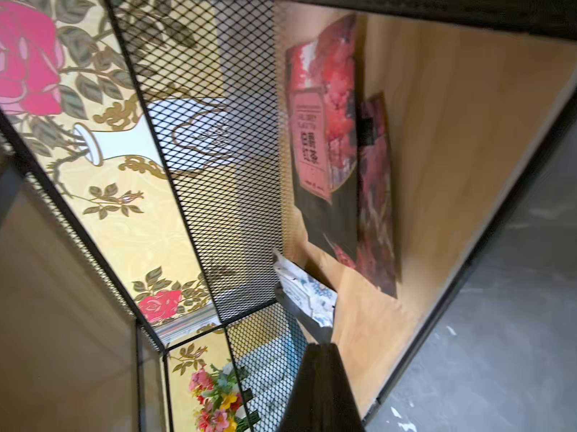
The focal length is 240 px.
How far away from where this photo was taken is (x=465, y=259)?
90mm

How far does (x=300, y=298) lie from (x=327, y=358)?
5.73 inches

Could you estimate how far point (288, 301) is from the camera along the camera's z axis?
0.250m

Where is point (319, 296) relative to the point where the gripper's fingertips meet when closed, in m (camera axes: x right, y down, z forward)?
(0.014, 0.009, 0.099)

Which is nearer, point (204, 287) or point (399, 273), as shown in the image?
point (399, 273)

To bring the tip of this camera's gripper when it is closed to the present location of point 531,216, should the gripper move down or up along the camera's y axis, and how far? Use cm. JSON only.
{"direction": "up", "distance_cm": 5.1}

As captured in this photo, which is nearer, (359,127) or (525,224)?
(525,224)

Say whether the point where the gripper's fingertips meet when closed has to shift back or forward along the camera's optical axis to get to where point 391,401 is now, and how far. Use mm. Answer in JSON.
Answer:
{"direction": "forward", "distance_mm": 76}

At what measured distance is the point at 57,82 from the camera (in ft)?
1.130

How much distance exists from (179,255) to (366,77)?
602mm

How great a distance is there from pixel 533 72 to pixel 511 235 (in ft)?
0.149

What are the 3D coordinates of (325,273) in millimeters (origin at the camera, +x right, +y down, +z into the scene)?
(30, 42, 186)

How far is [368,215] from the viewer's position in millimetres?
106

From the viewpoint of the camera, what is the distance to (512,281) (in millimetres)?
76

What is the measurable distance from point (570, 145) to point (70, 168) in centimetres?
53.6

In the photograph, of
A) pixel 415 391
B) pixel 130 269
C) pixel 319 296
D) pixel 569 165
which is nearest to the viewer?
pixel 569 165

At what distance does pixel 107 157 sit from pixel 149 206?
4.22 inches

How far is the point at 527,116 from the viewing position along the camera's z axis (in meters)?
0.061

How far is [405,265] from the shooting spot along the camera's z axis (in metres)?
0.113

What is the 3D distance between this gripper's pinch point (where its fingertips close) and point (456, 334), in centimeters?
6.6

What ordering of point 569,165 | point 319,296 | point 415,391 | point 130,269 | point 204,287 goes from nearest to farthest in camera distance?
point 569,165
point 415,391
point 319,296
point 130,269
point 204,287

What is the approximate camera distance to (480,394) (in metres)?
0.099

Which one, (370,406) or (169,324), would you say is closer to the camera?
(370,406)

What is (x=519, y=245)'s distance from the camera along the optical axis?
71 millimetres

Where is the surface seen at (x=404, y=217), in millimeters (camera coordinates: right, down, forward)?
(52, 1, 102)

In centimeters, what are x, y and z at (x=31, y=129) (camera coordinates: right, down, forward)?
(-33.4, -10.6, 36.4)

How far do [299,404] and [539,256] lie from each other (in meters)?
0.083
